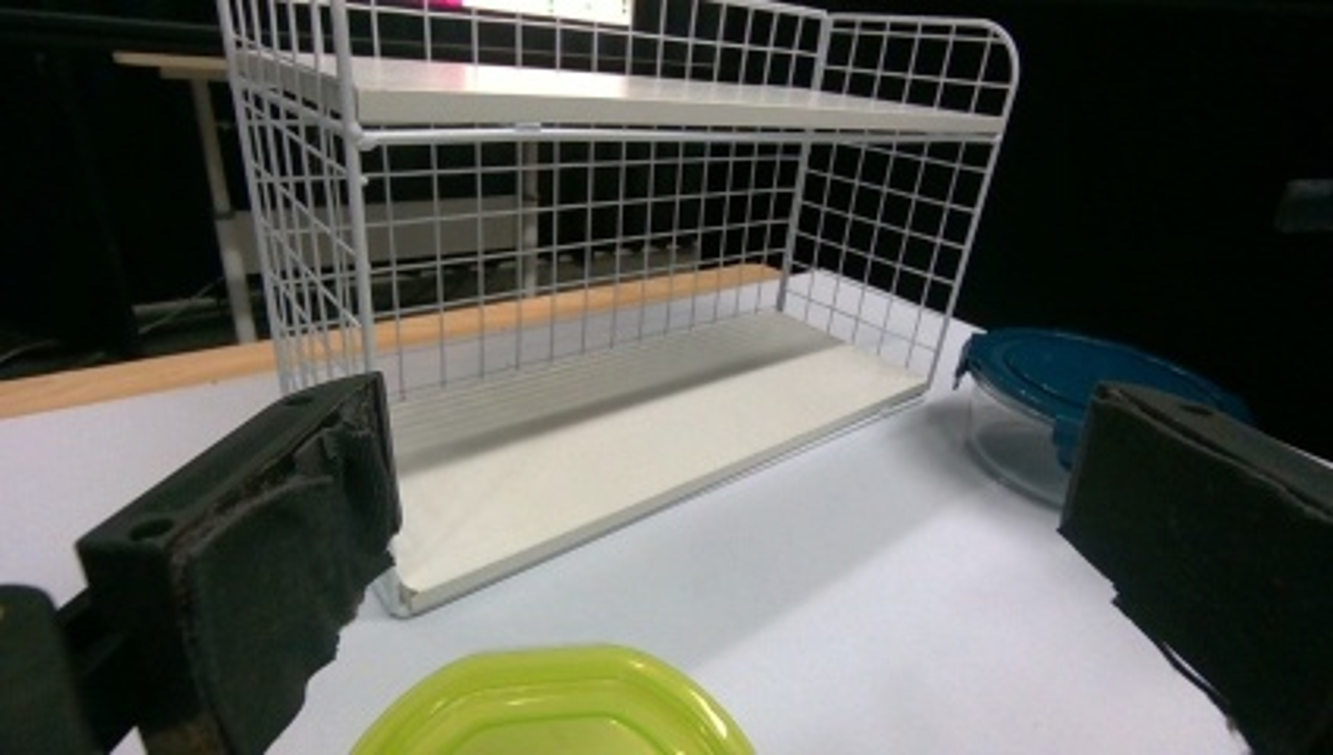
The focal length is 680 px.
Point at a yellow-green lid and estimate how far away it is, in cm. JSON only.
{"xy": [551, 706], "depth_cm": 18.3}
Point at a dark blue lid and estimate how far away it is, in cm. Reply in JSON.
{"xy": [1070, 394], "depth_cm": 39.2}
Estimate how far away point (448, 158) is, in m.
1.71
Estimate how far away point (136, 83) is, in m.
1.73
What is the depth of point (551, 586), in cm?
30.1
